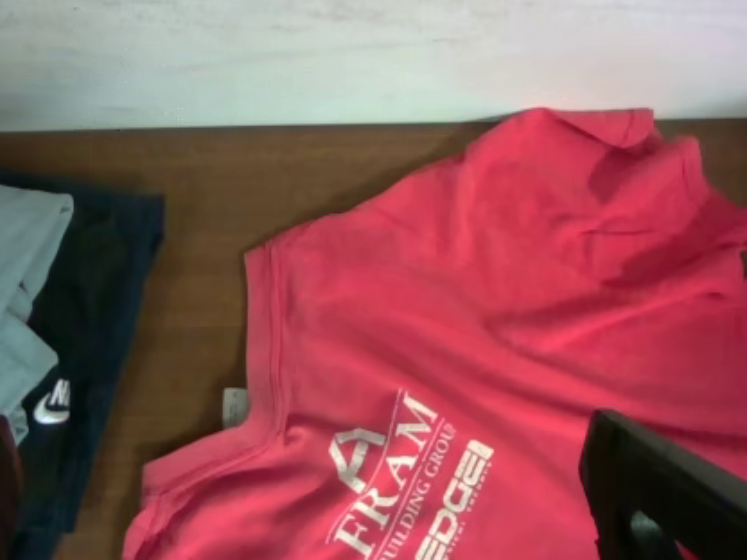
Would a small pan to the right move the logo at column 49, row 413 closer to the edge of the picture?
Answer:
yes
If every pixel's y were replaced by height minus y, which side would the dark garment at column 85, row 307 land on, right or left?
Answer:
left
